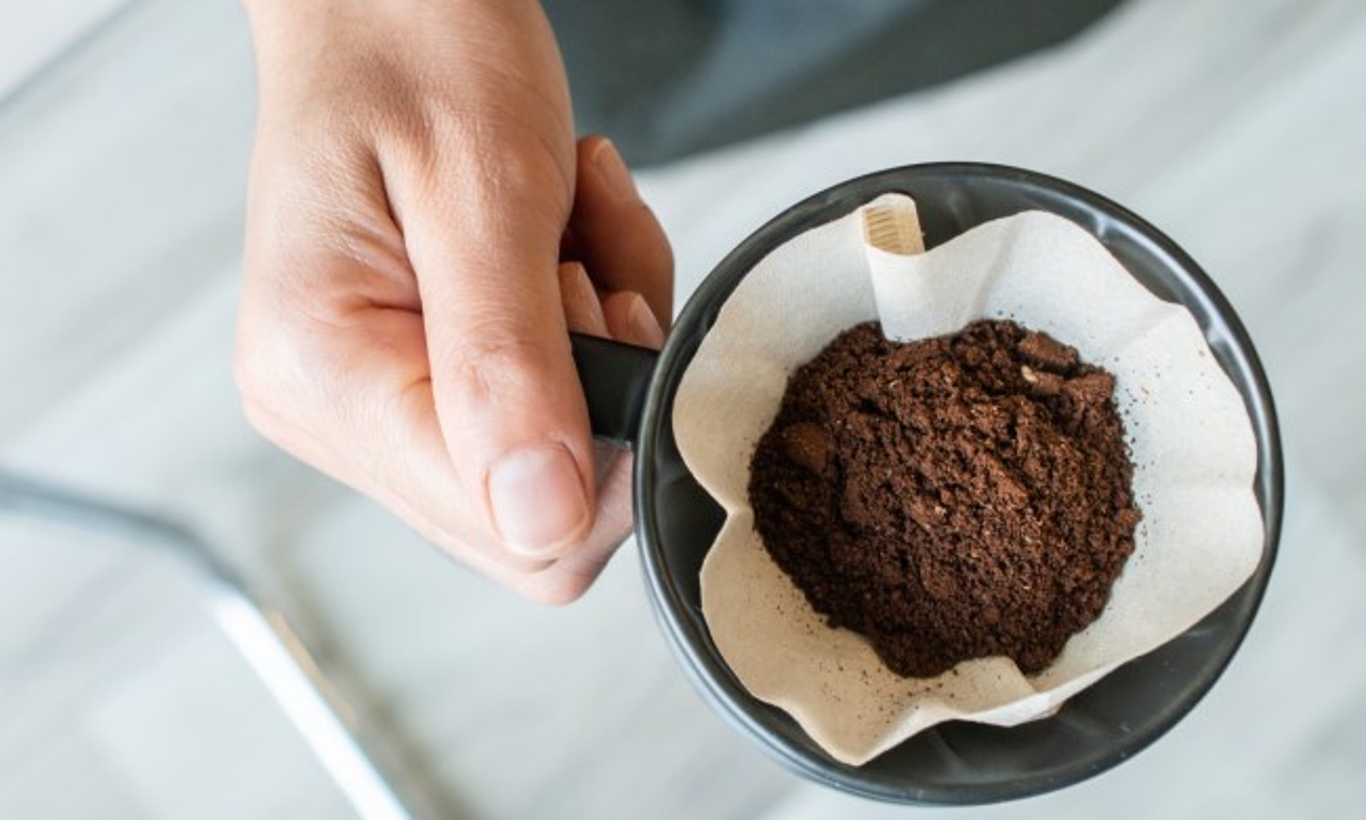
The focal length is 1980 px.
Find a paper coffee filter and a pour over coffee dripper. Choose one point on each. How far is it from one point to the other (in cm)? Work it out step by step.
Paper coffee filter: pixel (925, 305), depth ≈ 33.9 cm
Pour over coffee dripper: pixel (700, 518), depth ≈ 33.2 cm
Offset in the image plane ≈ 5.3 cm
Depth offset = 33.9 - 33.2 = 0.7 cm
Distance = √(offset in the image plane² + depth offset²) = √(5.3² + 0.7²) = 5.3 cm
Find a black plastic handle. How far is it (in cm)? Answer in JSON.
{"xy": [614, 385], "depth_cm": 33.5}
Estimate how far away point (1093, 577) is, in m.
0.33
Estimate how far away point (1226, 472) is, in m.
0.33
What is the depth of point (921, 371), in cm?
33.7
